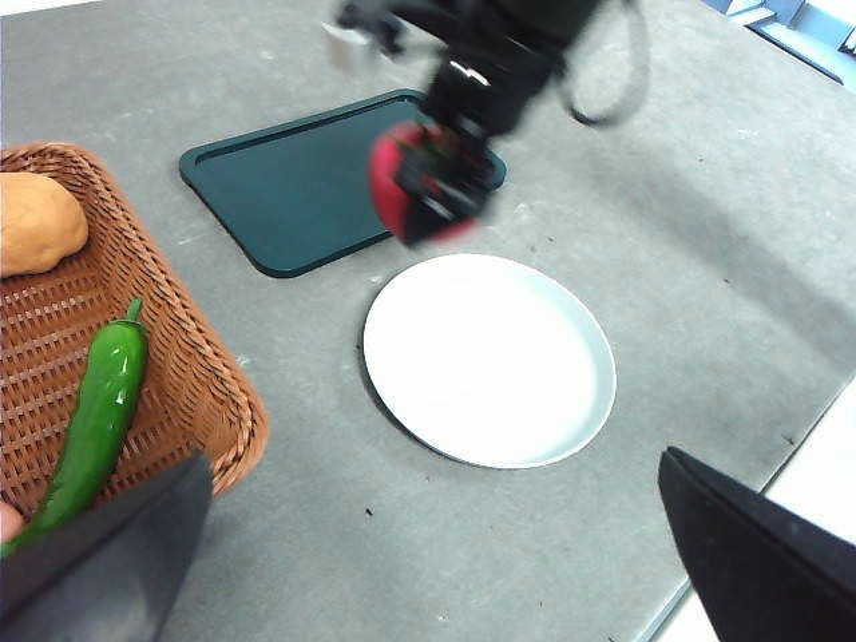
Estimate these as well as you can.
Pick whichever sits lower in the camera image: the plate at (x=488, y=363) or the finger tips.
the finger tips

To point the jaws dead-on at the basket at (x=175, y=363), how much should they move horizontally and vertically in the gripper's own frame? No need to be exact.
left by 16 centimeters; down by 8 centimeters

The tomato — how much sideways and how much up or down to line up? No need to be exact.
left by 4 centimeters; up by 2 centimeters

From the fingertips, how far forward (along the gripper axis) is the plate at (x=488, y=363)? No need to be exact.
31 centimeters

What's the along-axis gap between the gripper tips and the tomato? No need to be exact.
32 centimeters

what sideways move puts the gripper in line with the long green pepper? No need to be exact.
left by 19 centimeters

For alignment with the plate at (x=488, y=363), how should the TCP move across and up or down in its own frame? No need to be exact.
right by 4 centimeters; down by 12 centimeters

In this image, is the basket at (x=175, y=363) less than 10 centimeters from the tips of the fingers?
no

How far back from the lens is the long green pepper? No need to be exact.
34 centimeters

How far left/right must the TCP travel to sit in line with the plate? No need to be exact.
right by 4 centimeters

